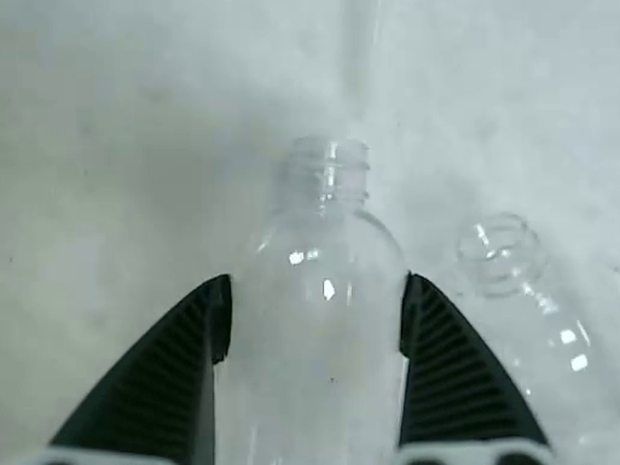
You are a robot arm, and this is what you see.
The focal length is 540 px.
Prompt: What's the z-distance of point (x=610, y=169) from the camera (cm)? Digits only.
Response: 13.6

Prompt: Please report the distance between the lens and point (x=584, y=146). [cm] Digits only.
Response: 13.4

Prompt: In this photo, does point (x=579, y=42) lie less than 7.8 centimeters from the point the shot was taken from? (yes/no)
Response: no

